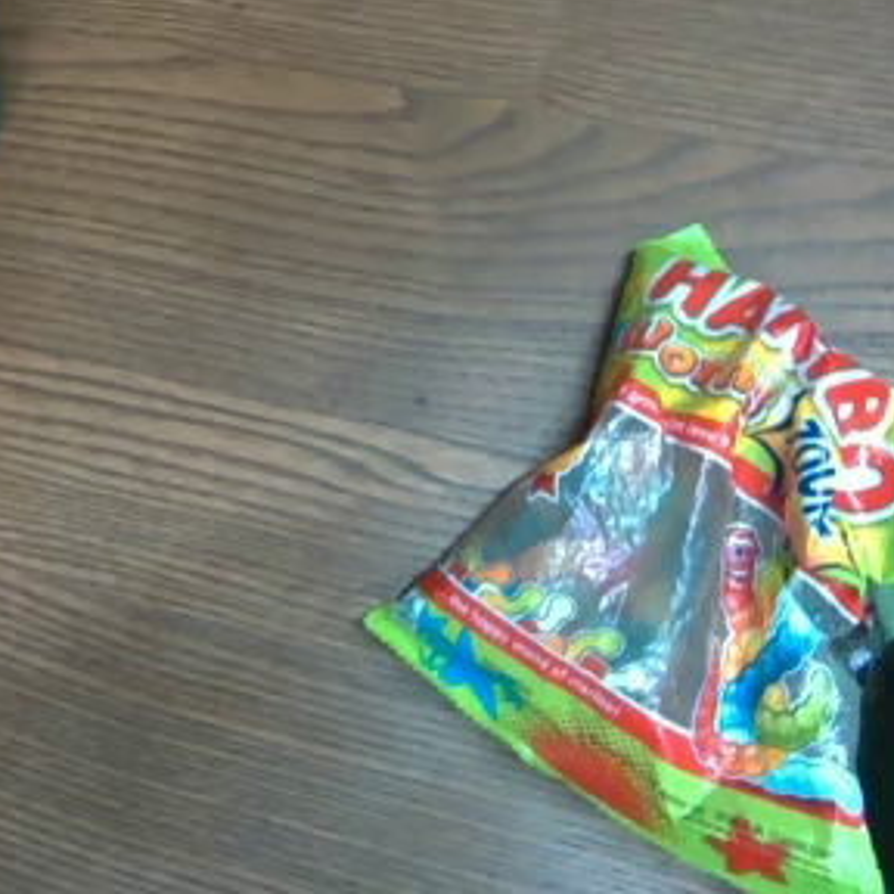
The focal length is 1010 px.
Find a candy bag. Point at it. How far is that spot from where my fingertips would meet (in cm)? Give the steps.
Where the fingertips would meet: at (309, 695), depth: about 9.5 cm
Candy bag: at (634, 619), depth: about 26.7 cm
Forward = object depth - fingertip depth = 26.7 - 9.5 = 17.2 cm
Right of the fingertips: about 8.4 cm
Down from the fingertips: about 4.1 cm
Total distance = sqrt(forward^2 + right^2 + down^2) = sqrt(17.2^2 + 8.4^2 + 4.1^2) = 19.6 cm
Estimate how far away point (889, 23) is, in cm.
35.3
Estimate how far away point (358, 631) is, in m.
0.31
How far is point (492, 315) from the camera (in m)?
0.33
